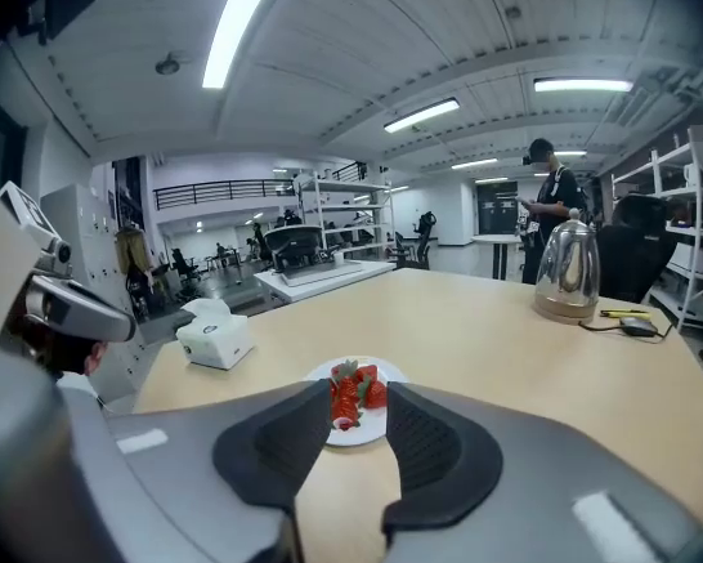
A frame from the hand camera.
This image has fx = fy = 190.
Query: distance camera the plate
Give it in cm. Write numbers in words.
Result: seventeen centimetres
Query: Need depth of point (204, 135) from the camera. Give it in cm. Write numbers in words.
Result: two hundred twenty-seven centimetres
